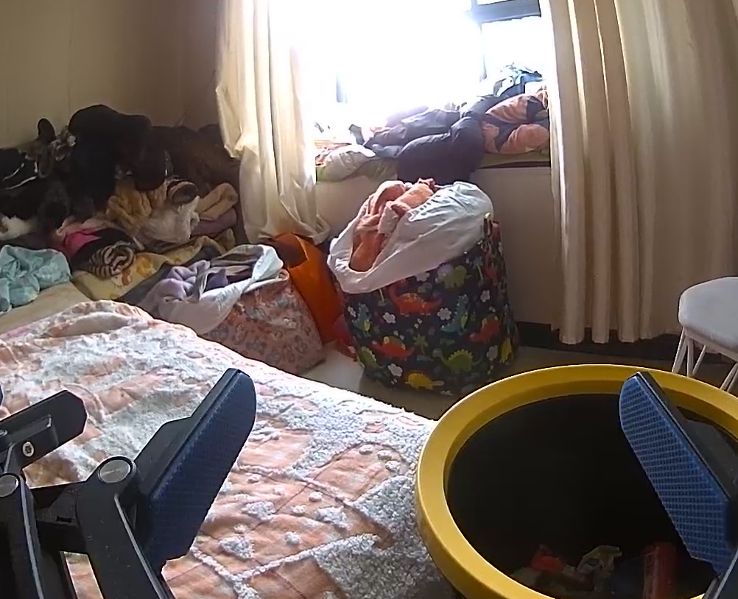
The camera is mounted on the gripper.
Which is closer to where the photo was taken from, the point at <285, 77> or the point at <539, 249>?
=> The point at <539, 249>
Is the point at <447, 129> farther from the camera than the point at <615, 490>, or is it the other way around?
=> The point at <447, 129>
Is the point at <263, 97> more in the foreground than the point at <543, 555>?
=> No
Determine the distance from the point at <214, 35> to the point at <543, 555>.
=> 7.9ft
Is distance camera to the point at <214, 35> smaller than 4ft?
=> No
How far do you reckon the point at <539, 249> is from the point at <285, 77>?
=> 3.9ft
